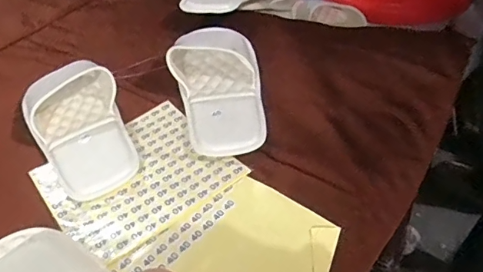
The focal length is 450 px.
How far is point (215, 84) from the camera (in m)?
0.49
